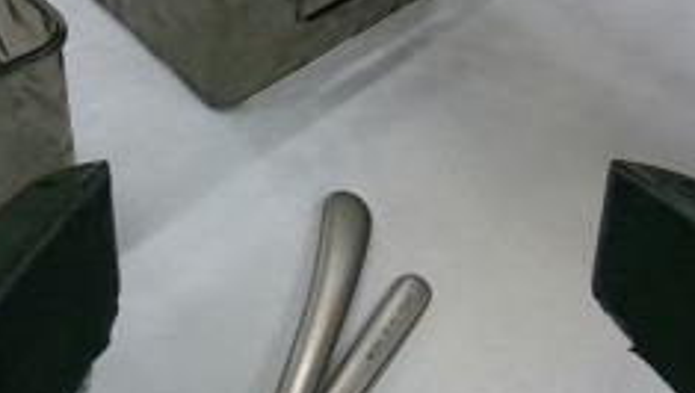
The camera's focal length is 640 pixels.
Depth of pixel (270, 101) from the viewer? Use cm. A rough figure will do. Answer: 26 centimeters
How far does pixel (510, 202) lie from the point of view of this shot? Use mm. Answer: 260 millimeters
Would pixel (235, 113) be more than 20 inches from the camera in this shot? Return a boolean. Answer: false
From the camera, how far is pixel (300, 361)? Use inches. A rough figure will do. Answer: 8 inches
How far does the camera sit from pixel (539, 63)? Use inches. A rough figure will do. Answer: 12 inches
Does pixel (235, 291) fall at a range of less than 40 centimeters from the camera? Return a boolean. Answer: true
